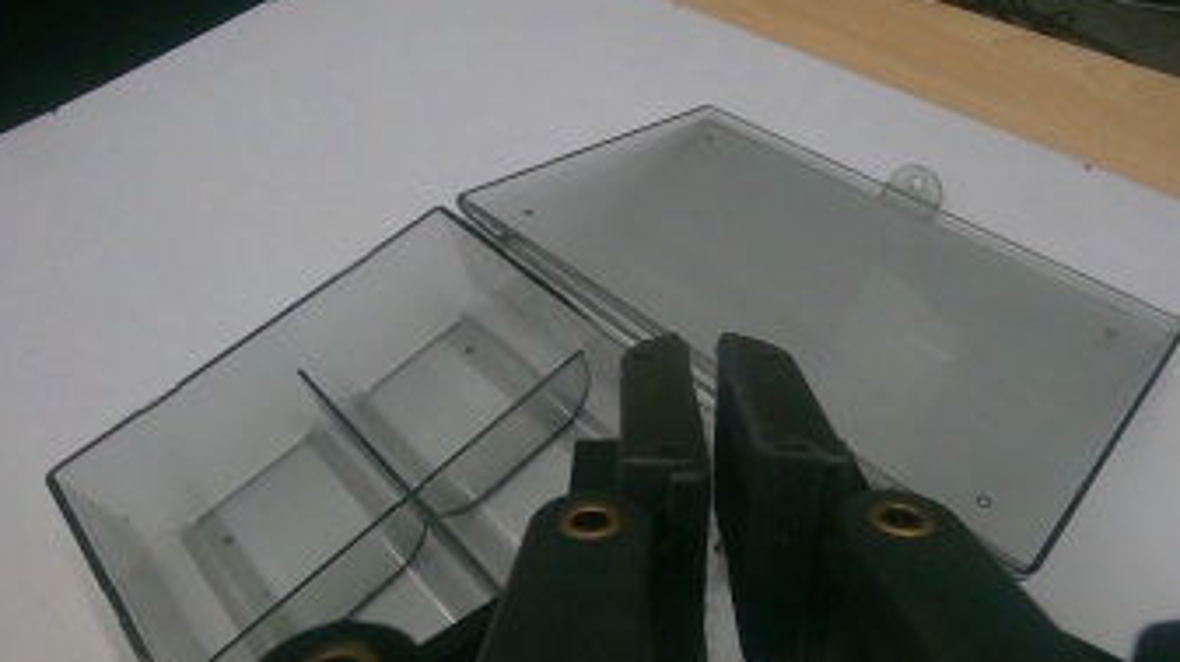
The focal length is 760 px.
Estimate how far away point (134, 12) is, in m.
0.440
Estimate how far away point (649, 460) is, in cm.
7.4
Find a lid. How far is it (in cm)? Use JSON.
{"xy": [978, 359], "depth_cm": 22.4}
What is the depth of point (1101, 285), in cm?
23.3
